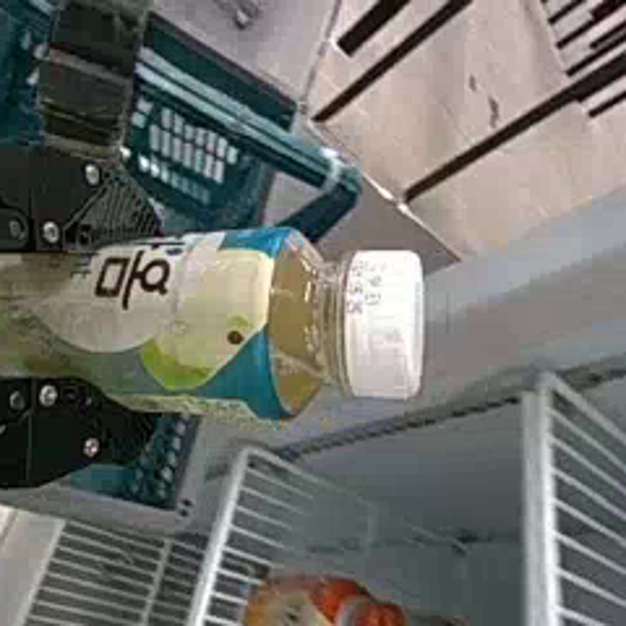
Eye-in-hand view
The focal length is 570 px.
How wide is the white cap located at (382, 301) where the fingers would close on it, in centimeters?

2.0cm

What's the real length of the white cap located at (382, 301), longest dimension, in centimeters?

3.8cm

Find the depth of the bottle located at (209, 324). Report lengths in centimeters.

13.7cm

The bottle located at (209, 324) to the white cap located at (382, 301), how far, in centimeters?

4.3cm

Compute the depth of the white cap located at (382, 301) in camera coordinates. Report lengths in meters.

0.142m

